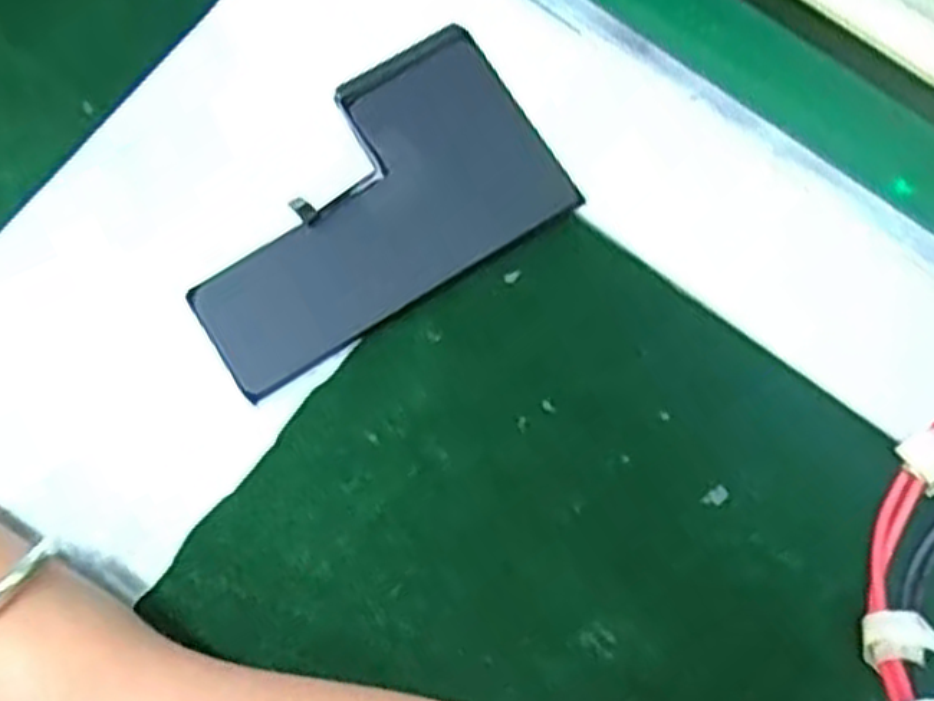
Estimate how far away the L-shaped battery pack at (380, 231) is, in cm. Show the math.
Endpoints: (191, 310), (522, 109)
True size ~ 9.8 cm
Size in pixels = sqrt((522 - 191)**2 + (310 - 109)**2) = 387 px
Focal length ~ 1030 px
Depth = focal length * true size / size in pixels = 1030 * 9.8 / 387 = 26.1 cm
